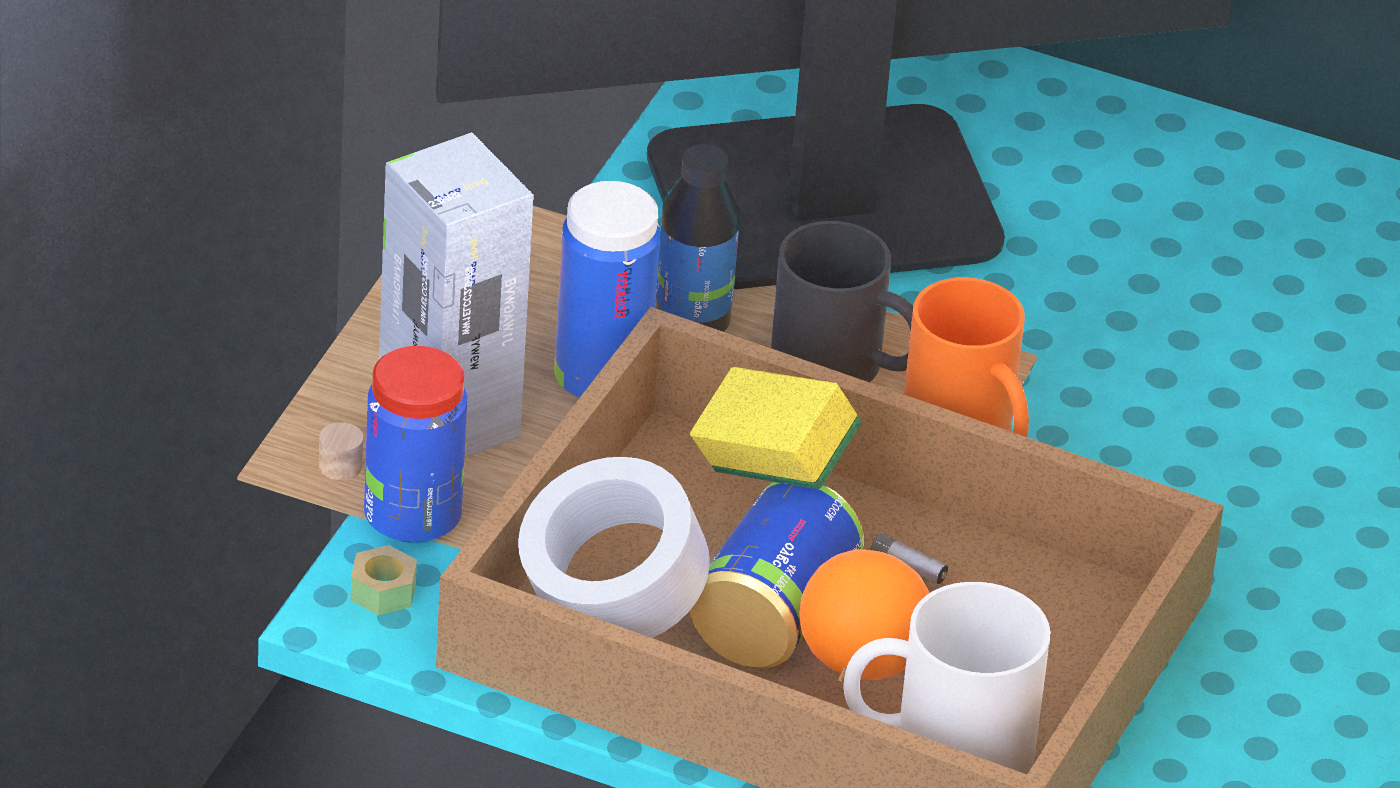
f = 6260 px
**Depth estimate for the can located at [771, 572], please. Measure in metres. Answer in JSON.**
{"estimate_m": 3.86}

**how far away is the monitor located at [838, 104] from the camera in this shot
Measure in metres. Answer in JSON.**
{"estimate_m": 4.18}

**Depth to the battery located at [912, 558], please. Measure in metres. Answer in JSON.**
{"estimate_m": 3.97}

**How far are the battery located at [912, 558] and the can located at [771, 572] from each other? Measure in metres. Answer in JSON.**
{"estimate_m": 0.14}

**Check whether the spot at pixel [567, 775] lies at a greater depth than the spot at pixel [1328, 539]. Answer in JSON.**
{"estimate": true}

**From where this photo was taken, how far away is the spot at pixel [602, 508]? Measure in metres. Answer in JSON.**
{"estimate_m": 3.89}

